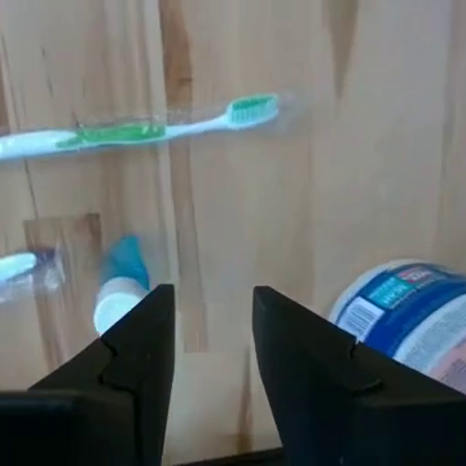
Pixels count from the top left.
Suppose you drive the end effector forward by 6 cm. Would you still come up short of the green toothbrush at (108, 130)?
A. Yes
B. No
A
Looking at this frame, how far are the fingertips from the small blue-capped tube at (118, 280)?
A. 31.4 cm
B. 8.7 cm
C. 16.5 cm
B
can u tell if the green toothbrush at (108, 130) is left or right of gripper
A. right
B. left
B
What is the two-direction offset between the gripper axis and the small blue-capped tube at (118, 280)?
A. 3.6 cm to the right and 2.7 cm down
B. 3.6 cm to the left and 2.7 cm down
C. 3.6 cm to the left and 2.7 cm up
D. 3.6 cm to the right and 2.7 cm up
B
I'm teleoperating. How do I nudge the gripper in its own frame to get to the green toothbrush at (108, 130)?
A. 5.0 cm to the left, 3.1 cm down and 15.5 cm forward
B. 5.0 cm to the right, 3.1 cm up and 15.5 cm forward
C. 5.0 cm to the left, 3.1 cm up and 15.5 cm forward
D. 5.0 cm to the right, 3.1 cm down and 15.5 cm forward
C
